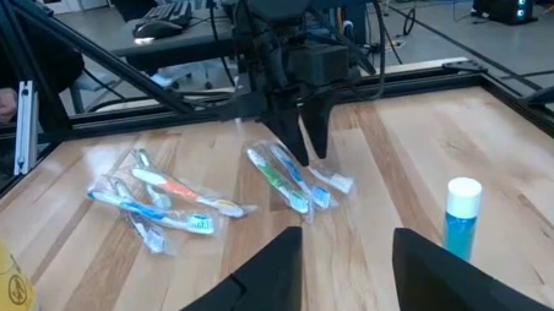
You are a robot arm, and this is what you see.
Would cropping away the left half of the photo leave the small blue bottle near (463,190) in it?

yes

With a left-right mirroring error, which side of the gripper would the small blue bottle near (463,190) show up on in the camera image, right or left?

left

